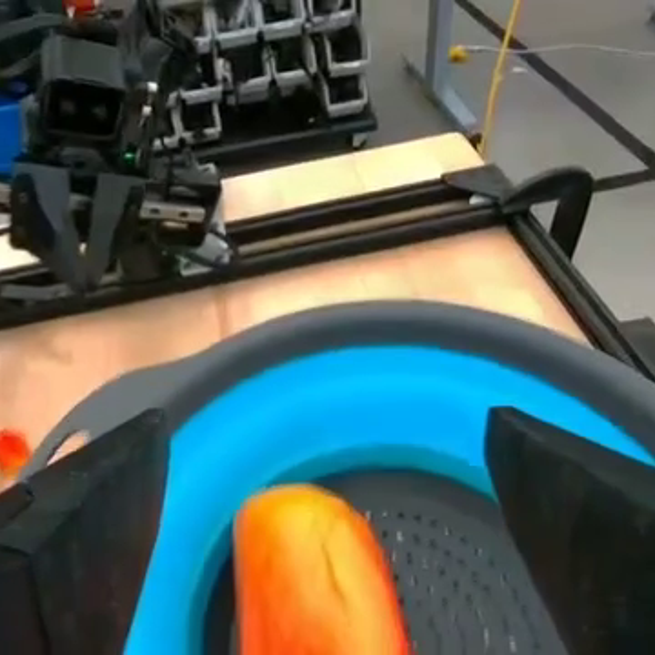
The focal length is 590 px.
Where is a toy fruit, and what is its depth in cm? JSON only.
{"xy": [312, 574], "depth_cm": 18.3}
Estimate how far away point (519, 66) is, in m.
2.64
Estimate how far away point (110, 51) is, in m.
0.34
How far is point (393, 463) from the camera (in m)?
0.24
